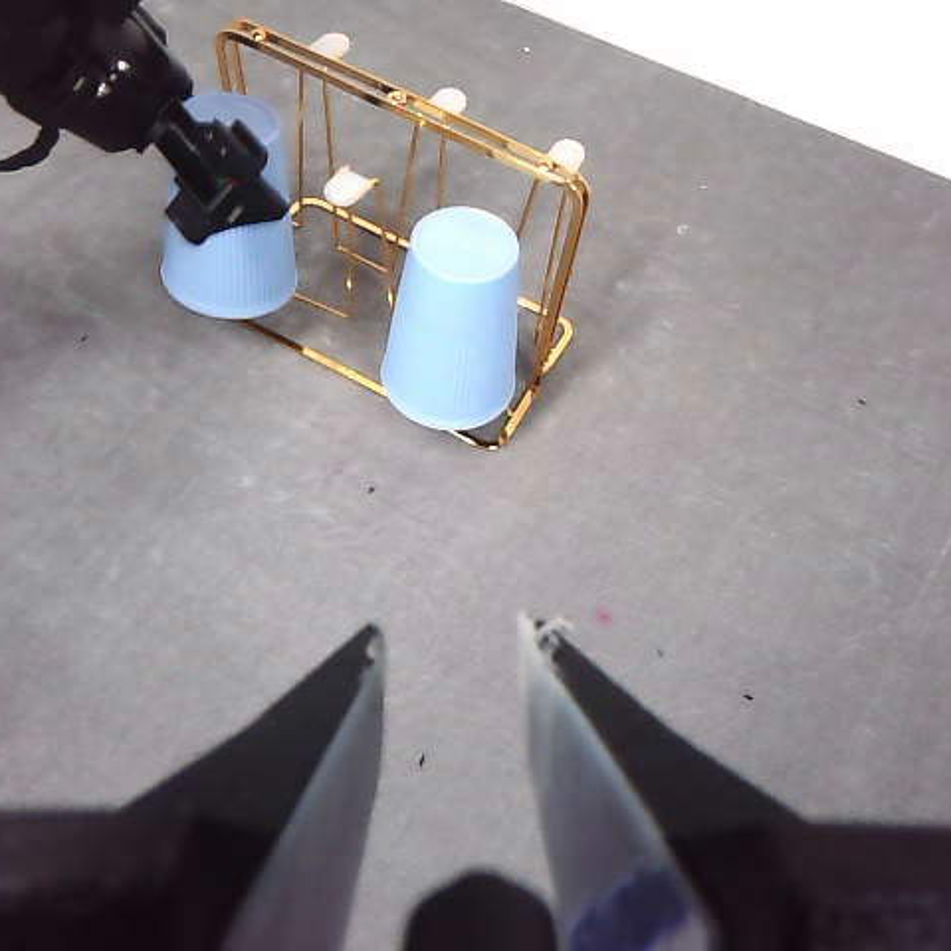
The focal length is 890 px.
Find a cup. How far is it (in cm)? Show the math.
Location: (446, 375)
Edges: (445, 429), (455, 207)
Apparent span = √((455 − 445)² + (429 − 207)²) = 222 px
Physical span ≈ 12.5 cm
Distance = focal length × physical span / apparent span = 890 × 12.5 / 222 = 50.1 cm
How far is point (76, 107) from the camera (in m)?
0.41
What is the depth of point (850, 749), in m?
0.49
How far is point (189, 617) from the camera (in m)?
0.48
